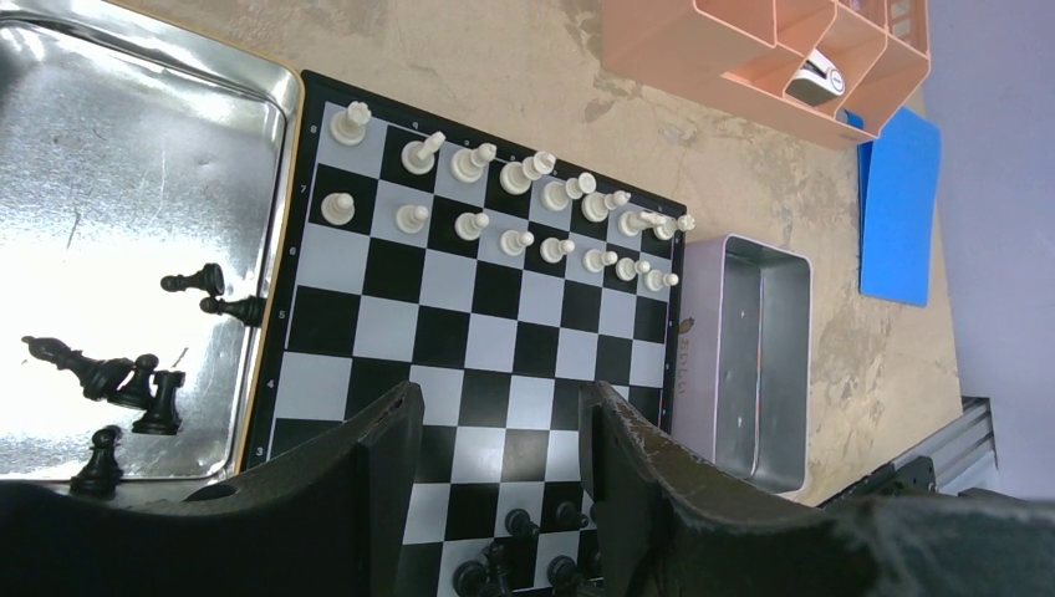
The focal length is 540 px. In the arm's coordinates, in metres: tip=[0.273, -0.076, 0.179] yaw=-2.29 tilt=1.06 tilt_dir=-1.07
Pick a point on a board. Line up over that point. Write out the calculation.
Board: pixel (459, 317)
Spot straight below the gripper: (360, 382)
Error right in the image: about 0.051 m
Error up in the image: about 0.036 m
Image right, in the arm's axes = (cos(yaw), sin(yaw)) = (cos(-2.29), sin(-2.29)) = (-0.659, -0.752)
Image up, in the arm's axes = (-sin(yaw), cos(yaw)) = (0.752, -0.659)
Move = error right * image right + error up * image up = 0.051 * (-0.659, -0.752) + 0.036 * (0.752, -0.659) = (-0.007, -0.062) m
Target = tip + move = (0.273, -0.076) + (-0.007, -0.062) = (0.266, -0.138) m
Length of the move = sqrt((-0.007)^2 + (-0.062)^2) = 0.062 m
Lined up before moving (within 0.02 m)? 0.062 >= 0.02, so no
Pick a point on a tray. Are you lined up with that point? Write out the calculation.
Tray: pixel (148, 115)
Spot straight below the gripper: (360, 382)
Error right in the image: about -0.102 m
Error up in the image: about 0.122 m
Image right, in the arm's axes = (cos(yaw), sin(yaw)) = (cos(-2.29), sin(-2.29)) = (-0.659, -0.752)
Image up, in the arm's axes = (-sin(yaw), cos(yaw)) = (0.752, -0.659)
Move = error right * image right + error up * image up = -0.102 * (-0.659, -0.752) + 0.122 * (0.752, -0.659) = (0.159, -0.004) m
Target = tip + move = (0.273, -0.076) + (0.159, -0.004) = (0.432, -0.080) m
Length of the move = sqrt(0.159^2 + (-0.004)^2) = 0.159 m
Lined up (within 0.02 m)? 0.159 >= 0.02, so no
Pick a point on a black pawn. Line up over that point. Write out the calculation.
Black pawn: pixel (207, 280)
Spot straight below the gripper: (360, 382)
Error right in the image: about -0.074 m
Error up in the image: about 0.048 m
Image right, in the arm's axes = (cos(yaw), sin(yaw)) = (cos(-2.29), sin(-2.29)) = (-0.659, -0.752)
Image up, in the arm's axes = (-sin(yaw), cos(yaw)) = (0.752, -0.659)
Move = error right * image right + error up * image up = -0.074 * (-0.659, -0.752) + 0.048 * (0.752, -0.659) = (0.085, 0.024) m
Target = tip + move = (0.273, -0.076) + (0.085, 0.024) = (0.358, -0.052) m
Length of the move = sqrt(0.085^2 + 0.024^2) = 0.088 m
Lined up before moving (within 0.02 m)? 0.088 >= 0.02, so no
